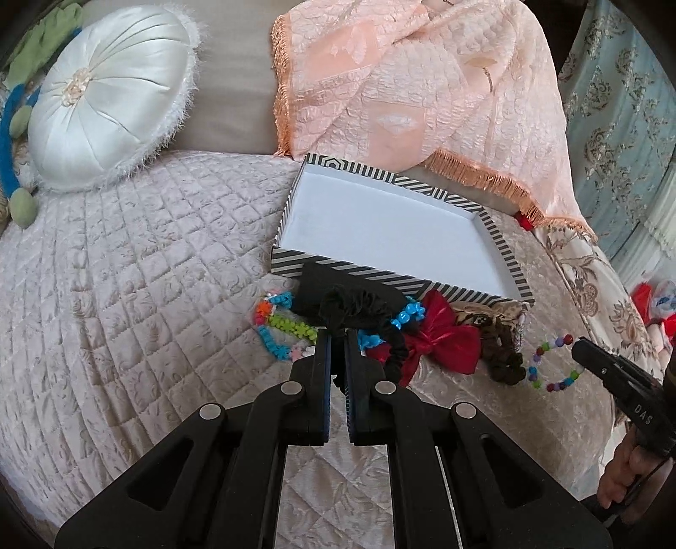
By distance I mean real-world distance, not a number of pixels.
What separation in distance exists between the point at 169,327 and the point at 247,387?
0.084 m

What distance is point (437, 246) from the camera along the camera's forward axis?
342 millimetres

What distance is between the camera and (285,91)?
1.092 ft

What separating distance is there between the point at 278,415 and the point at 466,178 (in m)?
0.550

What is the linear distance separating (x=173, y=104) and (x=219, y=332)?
0.351 metres

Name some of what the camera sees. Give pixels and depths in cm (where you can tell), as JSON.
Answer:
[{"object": "quilted cover", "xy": [148, 275], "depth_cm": 20.8}, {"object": "round white cushion", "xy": [110, 93]}, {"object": "striped box", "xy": [380, 275], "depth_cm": 23.0}, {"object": "black scrunchie", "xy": [350, 310]}, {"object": "brown scrunchie", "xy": [502, 357], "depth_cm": 21.4}]

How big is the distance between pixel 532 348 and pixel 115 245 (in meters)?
0.526

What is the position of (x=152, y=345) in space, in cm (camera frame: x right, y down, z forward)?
(-14.6, 5.4, 16.7)

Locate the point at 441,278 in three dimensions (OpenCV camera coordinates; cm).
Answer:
(13.1, 0.1, 30.0)

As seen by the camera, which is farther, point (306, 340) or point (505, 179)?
point (505, 179)

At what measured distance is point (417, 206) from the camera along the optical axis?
0.404m

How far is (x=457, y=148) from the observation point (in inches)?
16.48

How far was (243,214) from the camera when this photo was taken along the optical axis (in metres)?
0.297

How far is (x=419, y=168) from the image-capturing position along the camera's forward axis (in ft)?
1.514

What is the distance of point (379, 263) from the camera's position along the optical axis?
0.287 metres

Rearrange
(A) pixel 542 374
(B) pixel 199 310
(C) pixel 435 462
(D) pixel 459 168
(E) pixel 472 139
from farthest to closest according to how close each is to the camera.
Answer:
(D) pixel 459 168 → (E) pixel 472 139 → (A) pixel 542 374 → (B) pixel 199 310 → (C) pixel 435 462

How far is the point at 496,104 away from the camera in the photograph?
0.365 meters

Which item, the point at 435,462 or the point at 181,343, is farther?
the point at 181,343
